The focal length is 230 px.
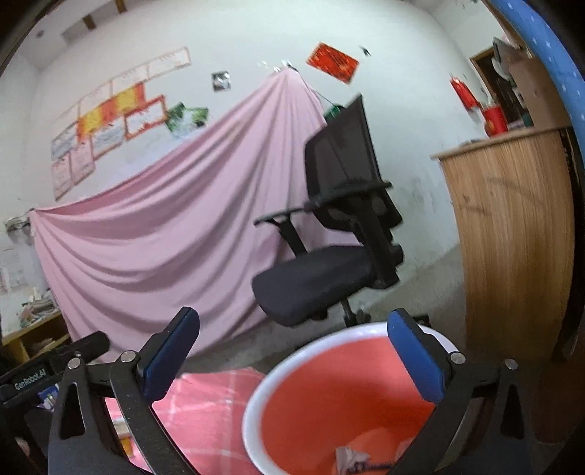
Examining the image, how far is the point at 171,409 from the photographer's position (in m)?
0.240

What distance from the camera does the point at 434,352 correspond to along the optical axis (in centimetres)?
6.7

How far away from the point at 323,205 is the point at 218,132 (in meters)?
0.868

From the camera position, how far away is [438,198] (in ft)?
4.492

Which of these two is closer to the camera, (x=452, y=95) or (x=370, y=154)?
(x=370, y=154)

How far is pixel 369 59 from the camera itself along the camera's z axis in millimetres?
1213

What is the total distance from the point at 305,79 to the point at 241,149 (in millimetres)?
653

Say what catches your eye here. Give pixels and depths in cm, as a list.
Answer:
- bin (329,395): 30.8 cm

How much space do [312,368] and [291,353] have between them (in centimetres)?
86.5

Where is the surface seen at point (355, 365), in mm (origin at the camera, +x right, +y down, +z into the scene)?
(106, 199, 319)

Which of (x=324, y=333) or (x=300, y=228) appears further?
(x=324, y=333)

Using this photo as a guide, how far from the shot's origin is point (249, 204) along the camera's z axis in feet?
3.421

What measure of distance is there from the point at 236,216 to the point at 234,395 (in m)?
0.851

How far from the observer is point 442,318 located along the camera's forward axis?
2.793 ft

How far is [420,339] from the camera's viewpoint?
0.077 metres

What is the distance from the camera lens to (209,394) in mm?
275

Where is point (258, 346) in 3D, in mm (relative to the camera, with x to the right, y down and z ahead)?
(-171, 551, 1119)

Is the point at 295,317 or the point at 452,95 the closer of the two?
the point at 295,317
